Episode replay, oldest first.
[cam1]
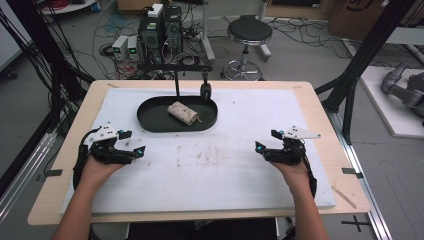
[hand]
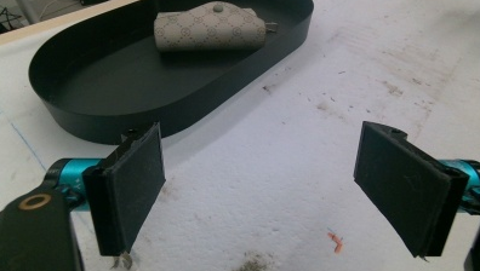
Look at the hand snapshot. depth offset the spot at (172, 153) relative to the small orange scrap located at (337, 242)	3.7 centimeters
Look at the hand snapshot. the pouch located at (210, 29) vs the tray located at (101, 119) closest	The tray
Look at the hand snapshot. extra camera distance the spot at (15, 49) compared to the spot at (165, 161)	8.8 centimeters
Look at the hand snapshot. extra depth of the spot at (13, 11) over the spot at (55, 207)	134.4 centimeters
